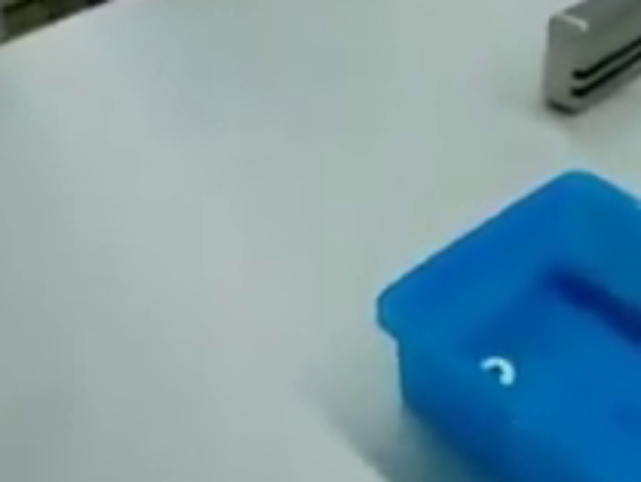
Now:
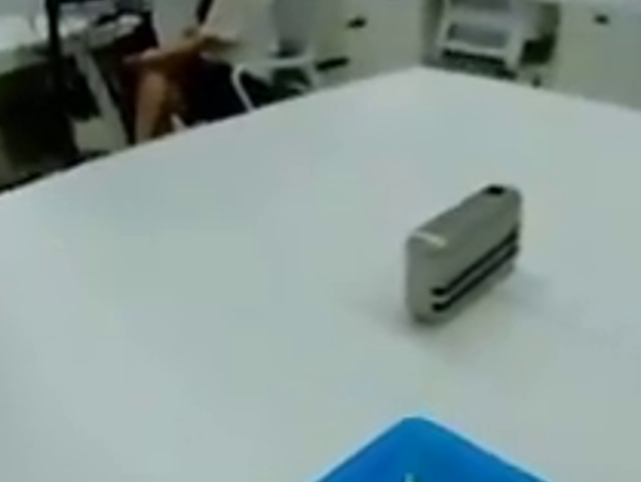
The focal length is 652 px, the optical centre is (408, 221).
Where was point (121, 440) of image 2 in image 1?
[241, 211]
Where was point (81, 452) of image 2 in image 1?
[196, 225]
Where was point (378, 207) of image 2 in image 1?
[501, 11]
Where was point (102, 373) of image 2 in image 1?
[219, 150]
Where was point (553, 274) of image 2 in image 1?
out of view
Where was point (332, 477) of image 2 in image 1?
[494, 225]
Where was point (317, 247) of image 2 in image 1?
[441, 41]
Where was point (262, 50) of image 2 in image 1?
out of view
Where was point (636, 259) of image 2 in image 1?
out of view
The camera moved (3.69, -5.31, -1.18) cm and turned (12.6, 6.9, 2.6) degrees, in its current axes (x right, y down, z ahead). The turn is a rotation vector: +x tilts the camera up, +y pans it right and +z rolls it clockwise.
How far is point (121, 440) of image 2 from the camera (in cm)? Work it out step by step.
Same point in image 1: (241, 211)
Lens distortion: too large to triangulate
Depth ≈ 33.8 cm
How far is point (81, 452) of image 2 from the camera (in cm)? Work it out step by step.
Same point in image 1: (196, 225)
Lens distortion: too large to triangulate
Depth ≈ 32.5 cm
